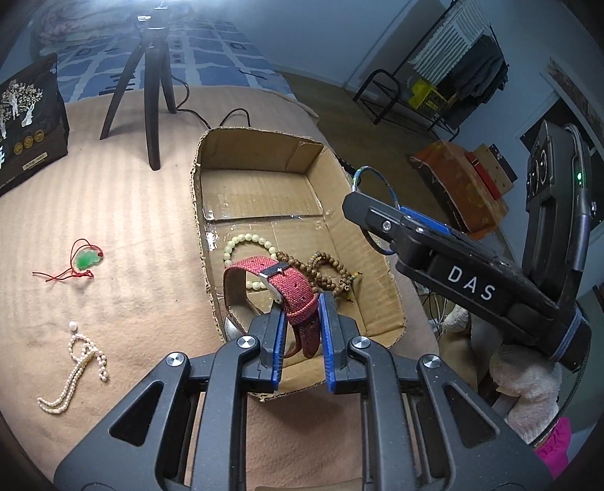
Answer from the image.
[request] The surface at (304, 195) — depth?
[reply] 314 millimetres.
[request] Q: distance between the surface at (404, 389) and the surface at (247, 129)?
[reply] 274 millimetres.
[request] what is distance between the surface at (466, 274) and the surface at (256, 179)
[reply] 268 millimetres.
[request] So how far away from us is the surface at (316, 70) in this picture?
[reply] 1507 millimetres.
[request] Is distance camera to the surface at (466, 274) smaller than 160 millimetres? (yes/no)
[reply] Yes.
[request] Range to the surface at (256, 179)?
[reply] 293 millimetres.
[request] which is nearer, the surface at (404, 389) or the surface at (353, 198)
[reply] The surface at (404, 389).
